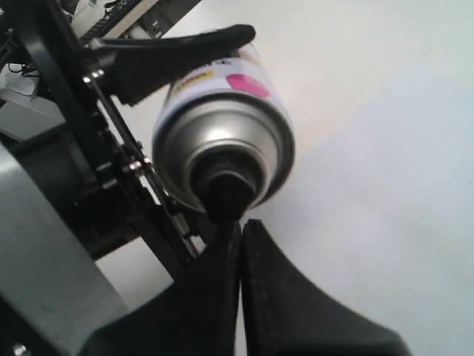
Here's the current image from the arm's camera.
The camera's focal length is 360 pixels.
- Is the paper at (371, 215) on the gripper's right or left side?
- right
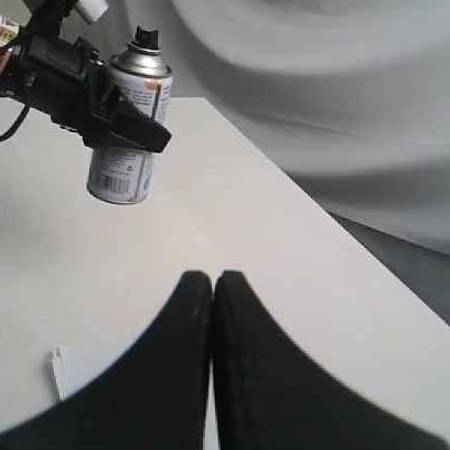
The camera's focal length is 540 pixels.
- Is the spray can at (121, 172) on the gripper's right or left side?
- left
